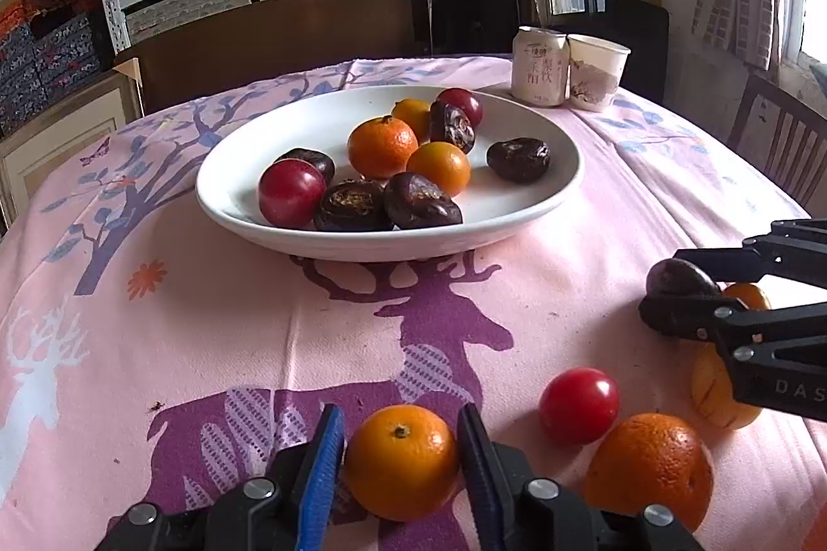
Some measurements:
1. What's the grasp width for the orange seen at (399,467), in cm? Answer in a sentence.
The physical width of the orange seen at (399,467) comes out to 3.2 centimetres.
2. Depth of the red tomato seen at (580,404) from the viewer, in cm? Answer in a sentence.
The picture puts the red tomato seen at (580,404) at a depth of 11.9 centimetres.
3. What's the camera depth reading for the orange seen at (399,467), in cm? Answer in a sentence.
From the lens, the orange seen at (399,467) is about 10.0 centimetres away.
